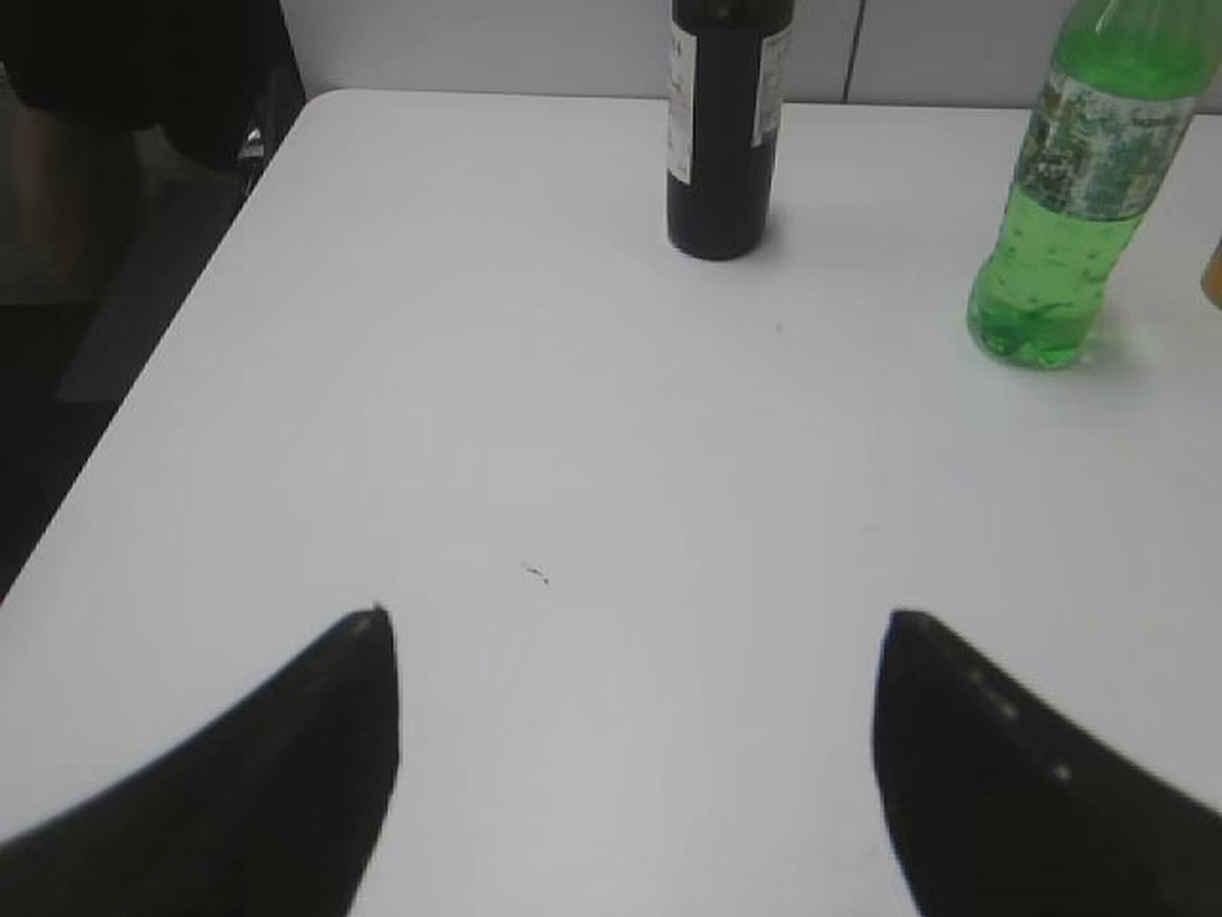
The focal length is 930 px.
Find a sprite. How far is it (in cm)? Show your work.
Location: (1083, 191)
Edges: (1025, 139), (1154, 201)
Size in pixels = √((1154 - 1025)² + (201 - 139)²) = 143 px
True size ≈ 5.7 cm
Distance = focal length × true size / size in pixels = 930 × 5.7 / 143 = 37.1 cm
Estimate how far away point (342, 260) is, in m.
0.518
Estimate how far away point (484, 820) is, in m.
0.316
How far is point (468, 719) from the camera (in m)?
0.340
